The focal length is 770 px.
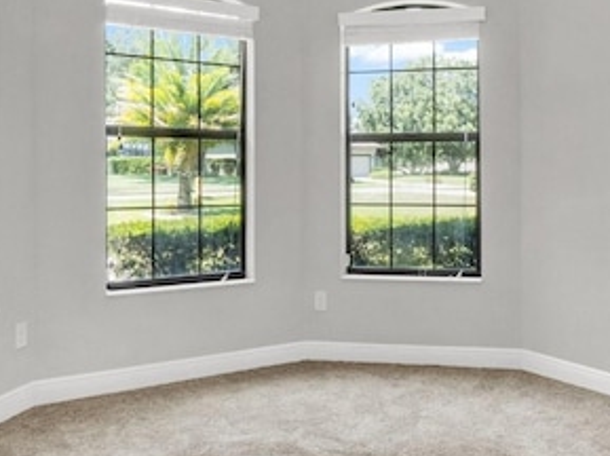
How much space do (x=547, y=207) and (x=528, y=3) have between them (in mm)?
1188

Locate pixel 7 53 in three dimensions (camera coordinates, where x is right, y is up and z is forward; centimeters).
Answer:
(-139, 82, 369)

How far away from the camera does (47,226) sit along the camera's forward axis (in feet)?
12.9

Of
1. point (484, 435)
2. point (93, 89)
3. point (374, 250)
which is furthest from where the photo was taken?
point (374, 250)

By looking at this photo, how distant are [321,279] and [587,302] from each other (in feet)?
5.14

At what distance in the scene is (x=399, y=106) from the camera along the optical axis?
15.3 ft

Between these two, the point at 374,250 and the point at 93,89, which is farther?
the point at 374,250

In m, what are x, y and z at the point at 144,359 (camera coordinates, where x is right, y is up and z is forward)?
(-0.86, -0.71, 4.30)

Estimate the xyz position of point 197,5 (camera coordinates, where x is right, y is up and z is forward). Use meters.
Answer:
(-0.60, 1.25, 4.31)

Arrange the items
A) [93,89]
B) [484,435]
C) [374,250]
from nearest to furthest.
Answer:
[484,435]
[93,89]
[374,250]

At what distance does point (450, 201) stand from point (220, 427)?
195 centimetres

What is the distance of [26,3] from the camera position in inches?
149

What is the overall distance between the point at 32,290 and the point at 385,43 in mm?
2416

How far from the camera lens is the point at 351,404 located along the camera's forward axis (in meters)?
3.91

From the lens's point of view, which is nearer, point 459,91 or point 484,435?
point 484,435

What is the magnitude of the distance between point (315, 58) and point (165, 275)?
1568 mm

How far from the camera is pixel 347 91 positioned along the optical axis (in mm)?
4727

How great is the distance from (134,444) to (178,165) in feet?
5.41

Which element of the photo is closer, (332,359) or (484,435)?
(484,435)

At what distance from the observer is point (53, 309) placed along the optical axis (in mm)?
4008

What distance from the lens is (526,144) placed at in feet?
14.4

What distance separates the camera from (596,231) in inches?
158

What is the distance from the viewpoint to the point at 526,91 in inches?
172
